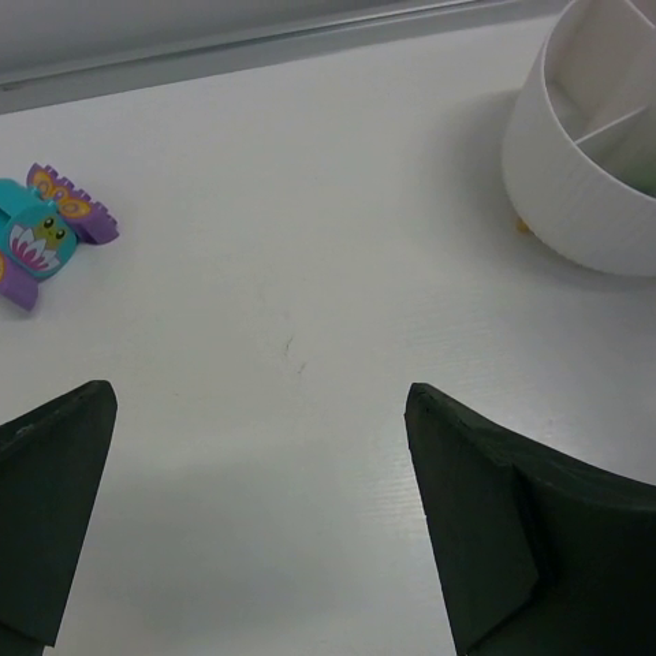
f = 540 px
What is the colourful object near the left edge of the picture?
It is a teal and purple toy butterfly with a smiling face.
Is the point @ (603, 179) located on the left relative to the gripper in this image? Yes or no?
No
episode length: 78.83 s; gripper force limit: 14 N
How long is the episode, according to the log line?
78.83 s
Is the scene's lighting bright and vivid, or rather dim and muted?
The lighting is rather dim and muted.
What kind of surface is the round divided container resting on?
It is resting on a flat white surface.
